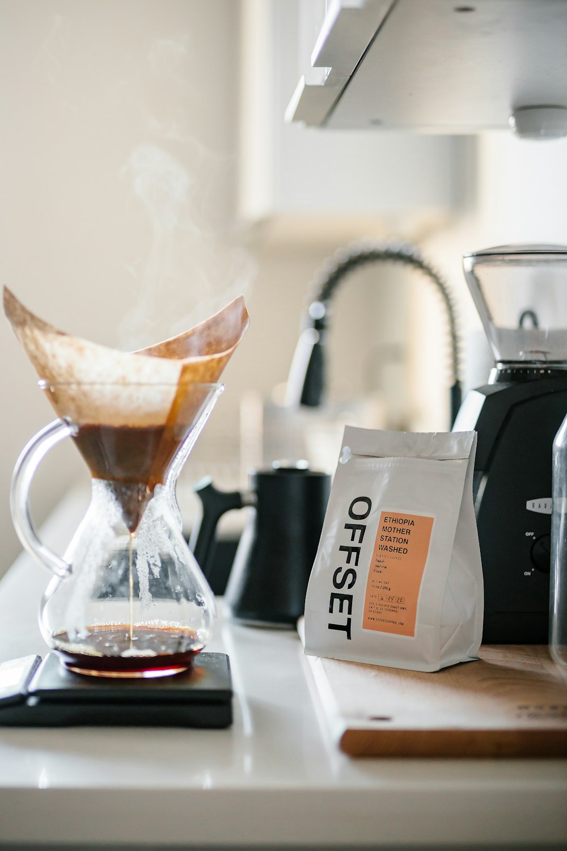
what depth is the glass handle on carafe at <24, 493> at
[inches] Return JSON.
Answer:
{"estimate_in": 38.0}
what depth is the black gooseneck kettle at
[inches] Return JSON.
Answer:
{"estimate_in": 47.2}
what depth is the glass carafe at <123, 533> at
[inches] Return JSON.
Answer:
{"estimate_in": 38.4}
what depth is the white coffee bag at
[inches] Return JSON.
Answer:
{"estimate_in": 40.9}
